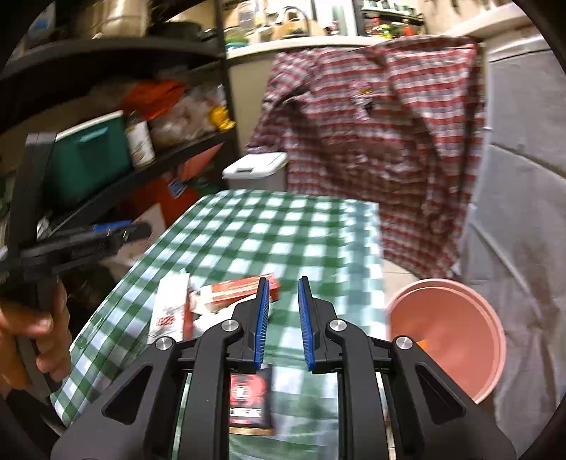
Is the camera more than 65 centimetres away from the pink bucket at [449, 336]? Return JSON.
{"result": false}
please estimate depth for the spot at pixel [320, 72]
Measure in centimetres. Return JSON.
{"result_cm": 61.9}
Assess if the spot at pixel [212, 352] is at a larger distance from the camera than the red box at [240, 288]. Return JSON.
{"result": false}
